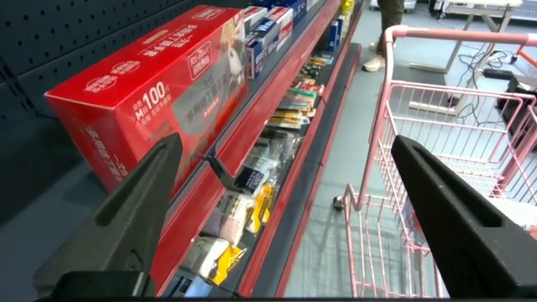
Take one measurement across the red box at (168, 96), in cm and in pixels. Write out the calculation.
Real size ≈ 12.8 cm
Edge pixels: (136, 40), (201, 154)
Apparent size = √((201 − 136)² + (154 − 40)²) = 131 px
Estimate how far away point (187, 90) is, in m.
0.260
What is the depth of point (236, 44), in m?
0.340
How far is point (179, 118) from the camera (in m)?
0.257
